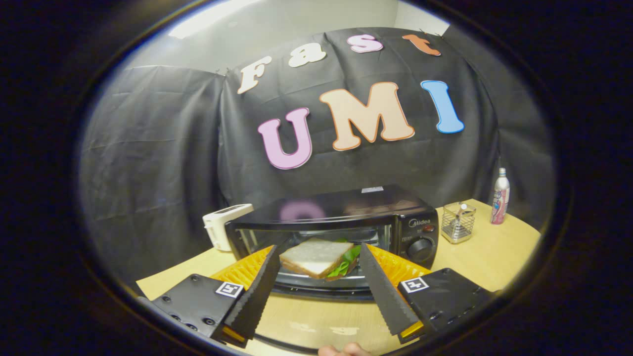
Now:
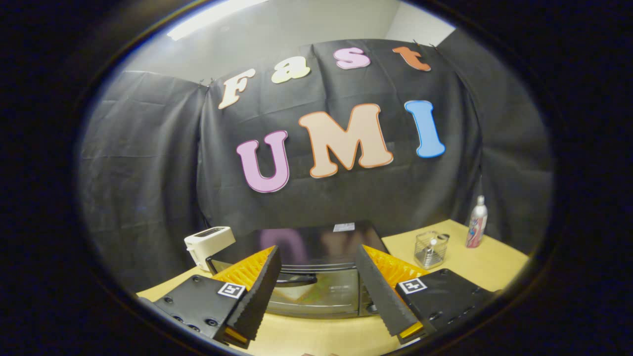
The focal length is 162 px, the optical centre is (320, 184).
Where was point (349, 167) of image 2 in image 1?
[372, 140]
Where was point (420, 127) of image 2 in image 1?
[438, 104]
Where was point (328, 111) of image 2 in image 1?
[348, 88]
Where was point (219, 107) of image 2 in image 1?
[238, 92]
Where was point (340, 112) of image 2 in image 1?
[359, 90]
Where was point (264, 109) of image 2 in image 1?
[284, 90]
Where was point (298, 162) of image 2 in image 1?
[321, 137]
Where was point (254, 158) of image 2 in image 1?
[276, 136]
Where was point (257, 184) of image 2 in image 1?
[279, 161]
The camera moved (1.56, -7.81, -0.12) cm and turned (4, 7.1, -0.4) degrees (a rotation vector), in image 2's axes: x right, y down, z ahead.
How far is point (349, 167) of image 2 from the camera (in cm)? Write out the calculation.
Same point in image 1: (372, 140)
Lens distortion: too large to triangulate
Estimated depth ≈ 64.4 cm
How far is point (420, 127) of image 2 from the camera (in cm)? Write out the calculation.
Same point in image 1: (438, 104)
Lens distortion: too large to triangulate
Estimated depth ≈ 56.7 cm
